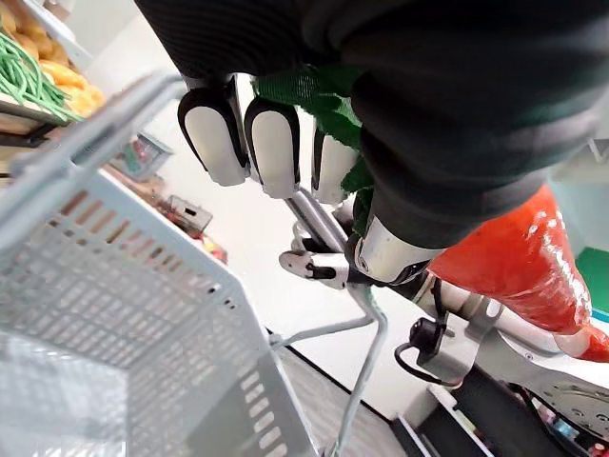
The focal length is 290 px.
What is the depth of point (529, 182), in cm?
6.6
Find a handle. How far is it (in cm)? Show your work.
Position in the image: (271, 123)
Endpoints: (248, 148), (298, 148)
Apparent size = 298 − 248 = 50 px
True size ≈ 1.8 cm
Distance = focal length × true size / apparent size = 290 × 1.8 / 50 = 10.4 cm
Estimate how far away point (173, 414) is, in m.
0.317
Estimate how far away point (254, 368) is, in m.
0.305
